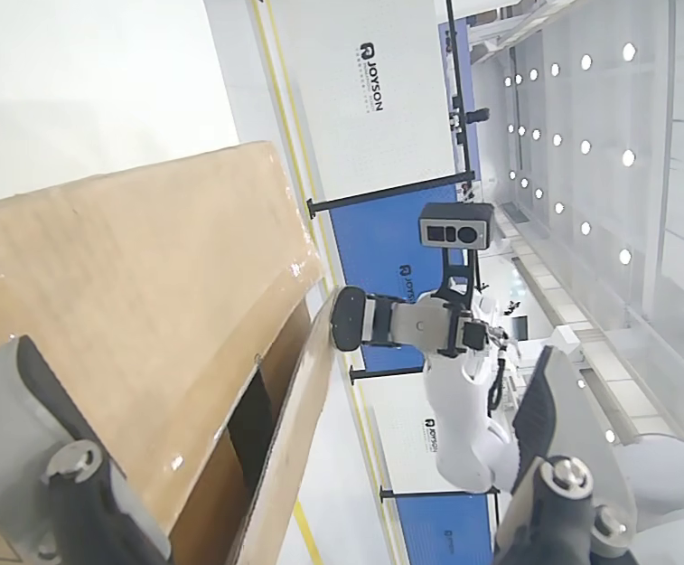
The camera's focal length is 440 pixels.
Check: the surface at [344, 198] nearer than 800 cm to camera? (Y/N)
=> Y
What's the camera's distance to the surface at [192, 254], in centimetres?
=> approximately 20.7 cm
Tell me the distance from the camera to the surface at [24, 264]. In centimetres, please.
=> approximately 12.1 cm
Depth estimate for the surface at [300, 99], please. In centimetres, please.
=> approximately 294.4 cm
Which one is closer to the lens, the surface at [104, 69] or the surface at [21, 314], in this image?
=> the surface at [21, 314]
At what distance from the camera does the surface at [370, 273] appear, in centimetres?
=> approximately 328.3 cm
